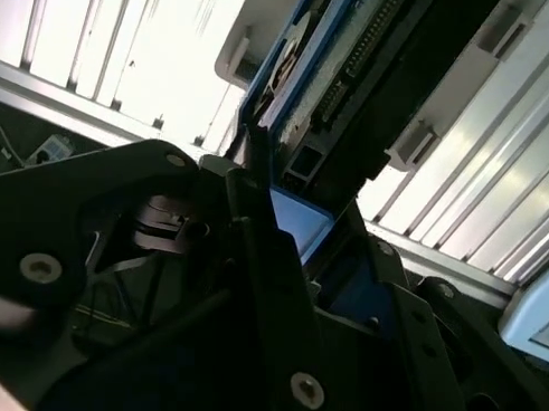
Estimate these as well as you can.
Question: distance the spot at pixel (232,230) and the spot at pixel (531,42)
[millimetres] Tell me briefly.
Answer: Close to 389mm.

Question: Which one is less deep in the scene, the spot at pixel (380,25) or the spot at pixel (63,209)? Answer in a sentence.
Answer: That would be the spot at pixel (63,209).

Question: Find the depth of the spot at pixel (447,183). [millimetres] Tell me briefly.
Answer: About 446mm.

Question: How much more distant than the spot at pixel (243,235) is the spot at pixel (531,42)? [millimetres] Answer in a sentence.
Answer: I'd say 286mm.

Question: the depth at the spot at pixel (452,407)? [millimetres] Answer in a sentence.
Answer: It's roughly 75mm from the lens.

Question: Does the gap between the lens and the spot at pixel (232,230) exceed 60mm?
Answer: yes

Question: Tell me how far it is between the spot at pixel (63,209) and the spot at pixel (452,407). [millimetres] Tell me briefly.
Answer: approx 75mm

